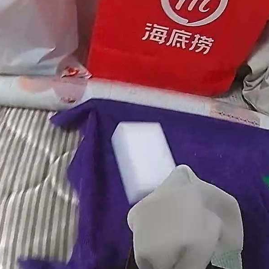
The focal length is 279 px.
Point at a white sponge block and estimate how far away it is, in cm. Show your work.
Location: (143, 155)
Edge pixels: (117, 166), (170, 149)
Apparent size = √((170 - 117)² + (166 - 149)²) = 56 px
True size ≈ 5.7 cm
Depth = focal length × true size / apparent size = 279 × 5.7 / 56 = 28.4 cm
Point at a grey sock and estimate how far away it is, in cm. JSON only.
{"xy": [186, 236], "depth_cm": 10.3}
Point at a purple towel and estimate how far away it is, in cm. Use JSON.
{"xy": [208, 150], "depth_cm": 36.0}
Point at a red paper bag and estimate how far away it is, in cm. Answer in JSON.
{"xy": [195, 1], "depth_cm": 30.0}
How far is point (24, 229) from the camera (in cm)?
23.1
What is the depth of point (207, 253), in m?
0.103
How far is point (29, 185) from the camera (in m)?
0.259
